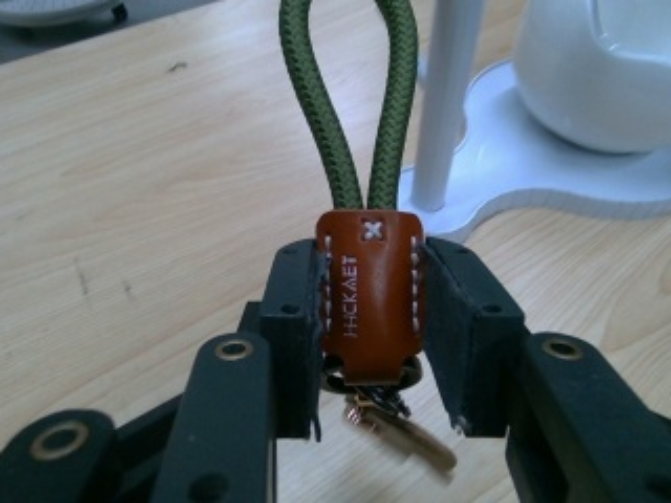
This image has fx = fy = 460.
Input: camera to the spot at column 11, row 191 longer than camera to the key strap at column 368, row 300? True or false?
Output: True
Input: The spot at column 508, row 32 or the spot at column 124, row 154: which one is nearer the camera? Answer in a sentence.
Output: The spot at column 124, row 154 is closer.
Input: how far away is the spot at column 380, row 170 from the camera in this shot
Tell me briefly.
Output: 0.096 m.
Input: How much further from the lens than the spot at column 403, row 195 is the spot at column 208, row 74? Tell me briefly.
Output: Just about 0.115 m.
